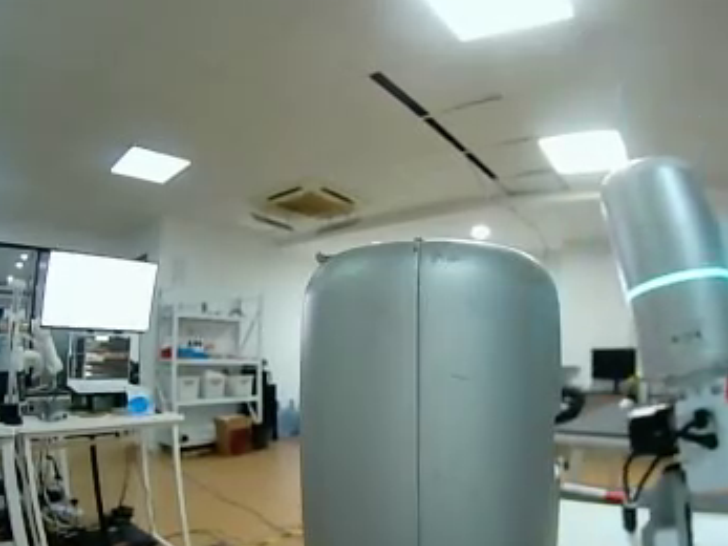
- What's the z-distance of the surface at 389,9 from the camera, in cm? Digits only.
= 192
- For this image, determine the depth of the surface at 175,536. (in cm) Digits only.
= 205
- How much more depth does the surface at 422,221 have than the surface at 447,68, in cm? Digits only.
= 243
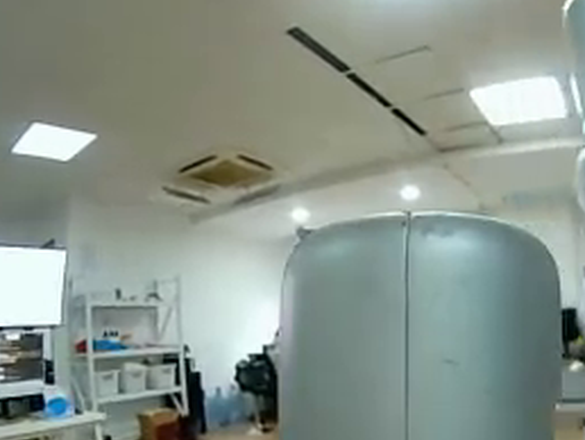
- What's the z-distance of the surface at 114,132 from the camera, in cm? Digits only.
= 358
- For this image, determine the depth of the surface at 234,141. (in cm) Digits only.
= 397
